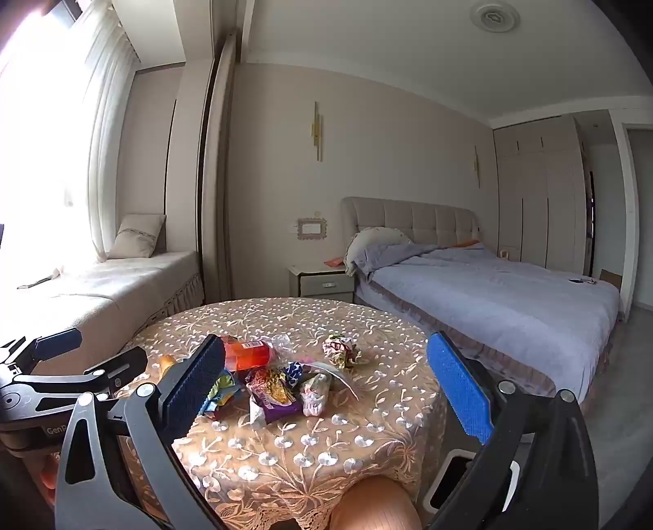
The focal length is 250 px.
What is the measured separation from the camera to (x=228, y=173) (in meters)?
1.890

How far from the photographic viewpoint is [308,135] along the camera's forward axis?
205.9 cm

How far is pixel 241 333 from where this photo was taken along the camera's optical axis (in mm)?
591

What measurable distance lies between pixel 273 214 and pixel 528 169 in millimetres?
3358

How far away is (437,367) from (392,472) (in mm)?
247

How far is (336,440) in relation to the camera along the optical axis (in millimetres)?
263

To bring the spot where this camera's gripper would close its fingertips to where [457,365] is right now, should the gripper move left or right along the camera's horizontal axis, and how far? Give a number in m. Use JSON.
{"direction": "right", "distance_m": 0.051}

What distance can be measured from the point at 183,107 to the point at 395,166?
206.0cm

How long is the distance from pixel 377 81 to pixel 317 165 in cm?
131.0

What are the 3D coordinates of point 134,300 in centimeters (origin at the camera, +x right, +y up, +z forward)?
(-54.5, -9.3, 55.6)

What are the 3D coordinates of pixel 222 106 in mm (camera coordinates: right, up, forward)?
(-735, 1141, 1392)

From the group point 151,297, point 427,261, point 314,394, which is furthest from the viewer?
point 427,261

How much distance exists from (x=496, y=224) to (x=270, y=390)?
382.6 centimetres

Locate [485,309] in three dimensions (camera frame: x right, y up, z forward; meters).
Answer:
(0.667, -0.175, 0.891)

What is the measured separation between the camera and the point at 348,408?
0.333m

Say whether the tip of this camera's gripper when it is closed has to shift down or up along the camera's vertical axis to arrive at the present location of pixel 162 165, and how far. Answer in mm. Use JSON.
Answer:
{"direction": "up", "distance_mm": 771}

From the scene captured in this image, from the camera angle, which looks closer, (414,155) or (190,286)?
(190,286)

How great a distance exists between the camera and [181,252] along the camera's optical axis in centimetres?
146.7

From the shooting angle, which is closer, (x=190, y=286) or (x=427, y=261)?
(x=190, y=286)

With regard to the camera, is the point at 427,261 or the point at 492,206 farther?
the point at 492,206

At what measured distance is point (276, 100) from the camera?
1.899 metres

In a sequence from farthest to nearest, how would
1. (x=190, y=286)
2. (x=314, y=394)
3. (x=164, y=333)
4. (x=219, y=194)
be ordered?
(x=219, y=194) > (x=190, y=286) > (x=164, y=333) > (x=314, y=394)

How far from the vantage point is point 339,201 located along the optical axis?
2259 mm

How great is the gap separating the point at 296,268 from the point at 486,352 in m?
1.598

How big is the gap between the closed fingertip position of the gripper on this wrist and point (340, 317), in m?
0.599

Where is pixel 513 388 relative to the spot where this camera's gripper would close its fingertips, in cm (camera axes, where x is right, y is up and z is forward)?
(6.6, -0.7, -6.6)

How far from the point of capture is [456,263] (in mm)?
1870
